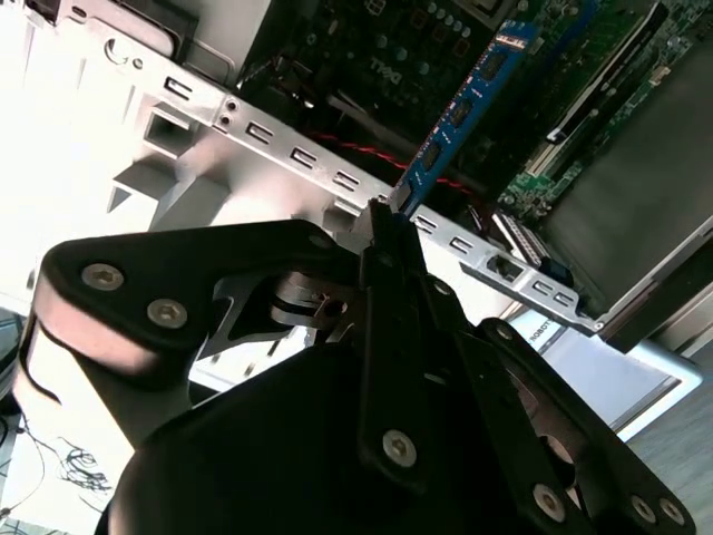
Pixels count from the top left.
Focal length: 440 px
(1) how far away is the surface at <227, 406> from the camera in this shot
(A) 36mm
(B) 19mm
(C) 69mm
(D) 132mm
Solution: (C) 69mm
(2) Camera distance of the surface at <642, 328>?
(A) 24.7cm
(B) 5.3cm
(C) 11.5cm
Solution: (A) 24.7cm
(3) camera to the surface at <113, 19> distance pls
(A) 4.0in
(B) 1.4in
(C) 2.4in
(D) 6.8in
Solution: (D) 6.8in
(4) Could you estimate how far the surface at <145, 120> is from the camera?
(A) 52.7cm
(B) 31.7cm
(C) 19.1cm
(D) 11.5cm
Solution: (B) 31.7cm
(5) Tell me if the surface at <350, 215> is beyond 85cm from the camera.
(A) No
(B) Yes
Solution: (A) No
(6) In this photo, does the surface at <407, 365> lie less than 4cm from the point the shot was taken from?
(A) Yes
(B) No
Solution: (B) No
